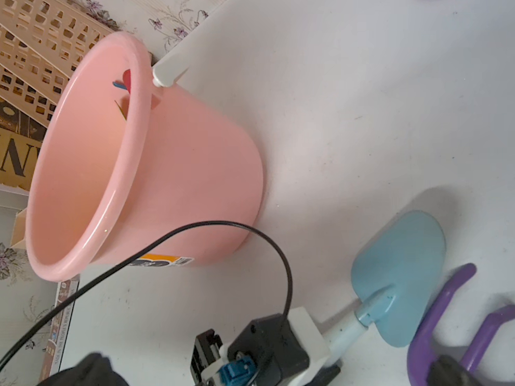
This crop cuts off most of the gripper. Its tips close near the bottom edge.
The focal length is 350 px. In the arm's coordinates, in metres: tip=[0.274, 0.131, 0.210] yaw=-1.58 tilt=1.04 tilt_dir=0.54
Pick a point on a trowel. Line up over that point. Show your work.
Trowel: at (398, 274)
Where the gripper would land: (463, 341)
Error right in the picture: about -0.035 m
Error up in the picture: about 0.043 m
Picture right, in the arm's axes = (cos(yaw), sin(yaw)) = (cos(-1.58), sin(-1.58)) = (-0.009, -1.000)
Picture up, in the arm's axes = (-sin(yaw), cos(yaw)) = (1.000, -0.009)
Move = error right * picture right + error up * picture up = -0.035 * (-0.009, -1.000) + 0.043 * (1.000, -0.009) = (0.043, 0.035) m
Goal = tip + move = (0.274, 0.131) + (0.043, 0.035) = (0.317, 0.166) m
Distance to move = sqrt(0.043^2 + 0.035^2) = 0.055 m
Already lined up (within 0.02 m)? 0.055 >= 0.02, so no
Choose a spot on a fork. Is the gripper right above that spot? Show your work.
Fork: at (486, 338)
Where the gripper would land: (463, 341)
Error right in the picture: about 0.019 m
Error up in the picture: about 0.003 m
Picture right, in the arm's axes = (cos(yaw), sin(yaw)) = (cos(-1.58), sin(-1.58)) = (-0.009, -1.000)
Picture up, in the arm's axes = (-sin(yaw), cos(yaw)) = (1.000, -0.009)
Move = error right * picture right + error up * picture up = 0.019 * (-0.009, -1.000) + 0.003 * (1.000, -0.009) = (0.003, -0.019) m
Goal = tip + move = (0.274, 0.131) + (0.003, -0.019) = (0.277, 0.112) m
Distance to move = sqrt(0.003^2 + (-0.019)^2) = 0.019 m
Lined up (within 0.02 m)? 0.019 < 0.02, so yes
